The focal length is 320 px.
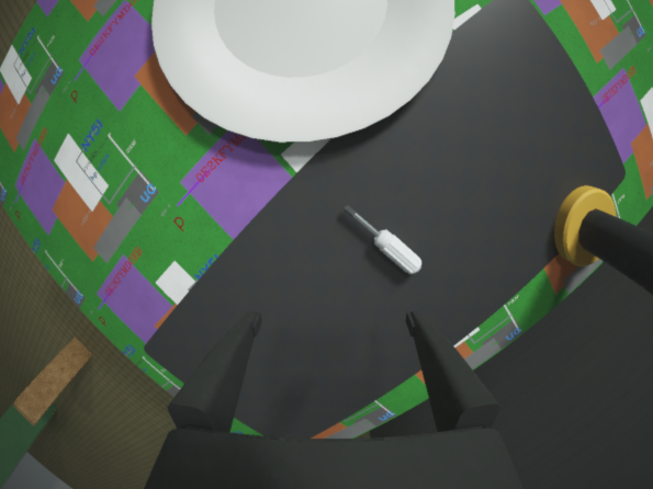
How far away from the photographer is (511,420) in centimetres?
48.8

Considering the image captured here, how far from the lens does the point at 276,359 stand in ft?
1.119

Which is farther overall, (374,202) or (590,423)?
(590,423)

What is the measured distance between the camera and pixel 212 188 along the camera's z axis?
0.908 feet

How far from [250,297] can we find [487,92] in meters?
0.304

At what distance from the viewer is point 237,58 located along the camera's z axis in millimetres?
233

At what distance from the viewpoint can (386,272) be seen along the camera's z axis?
30.2 centimetres

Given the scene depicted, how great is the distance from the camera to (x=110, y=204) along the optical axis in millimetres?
282

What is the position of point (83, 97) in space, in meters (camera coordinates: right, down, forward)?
(-0.256, -0.156, 0.242)

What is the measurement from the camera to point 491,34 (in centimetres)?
22.1

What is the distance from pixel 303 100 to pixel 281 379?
0.302 m

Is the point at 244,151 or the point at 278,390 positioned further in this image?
the point at 278,390

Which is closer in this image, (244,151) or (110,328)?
(244,151)

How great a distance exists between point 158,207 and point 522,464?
68.2cm

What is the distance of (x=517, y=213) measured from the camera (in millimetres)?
279

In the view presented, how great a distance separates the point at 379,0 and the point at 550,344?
699 mm

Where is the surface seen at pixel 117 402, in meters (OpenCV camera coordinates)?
(-1.139, 0.860, 1.324)

